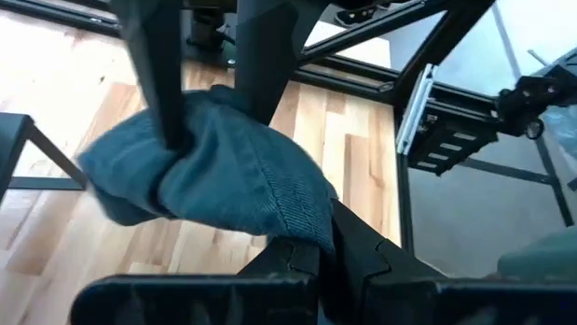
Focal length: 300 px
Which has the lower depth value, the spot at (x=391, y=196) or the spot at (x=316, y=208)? spot at (x=316, y=208)
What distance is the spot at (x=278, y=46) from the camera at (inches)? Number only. 4.4
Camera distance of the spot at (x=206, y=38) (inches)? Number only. 20.0
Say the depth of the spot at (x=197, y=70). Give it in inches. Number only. 20.6
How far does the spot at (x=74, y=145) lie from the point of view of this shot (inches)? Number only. 16.5
